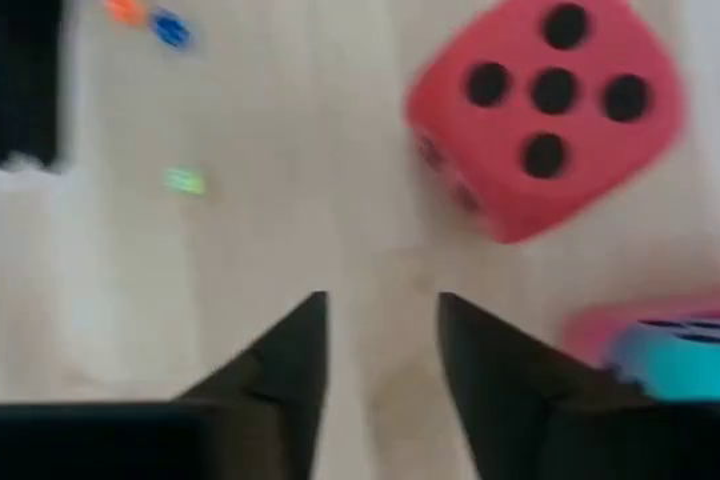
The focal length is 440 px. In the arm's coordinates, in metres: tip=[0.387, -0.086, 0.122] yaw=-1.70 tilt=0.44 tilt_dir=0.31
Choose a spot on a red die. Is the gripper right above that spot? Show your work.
Red die: at (546, 107)
Spot straight below the gripper: (414, 282)
Error right in the picture ~ 0.049 m
Error up in the picture ~ 0.067 m
Picture right, in the arm's axes = (cos(yaw), sin(yaw)) = (cos(-1.70), sin(-1.70)) = (-0.129, -0.992)
Picture up, in the arm's axes = (-sin(yaw), cos(yaw)) = (0.992, -0.129)
Move = error right * picture right + error up * picture up = 0.049 * (-0.129, -0.992) + 0.067 * (0.992, -0.129) = (0.060, -0.057) m
Target = tip + move = (0.387, -0.086) + (0.060, -0.057) = (0.447, -0.143) m
Distance to move = sqrt(0.060**2 + (-0.057)**2) = 0.083 m
Lined up (within 0.02 m)? 0.083 >= 0.02, so no
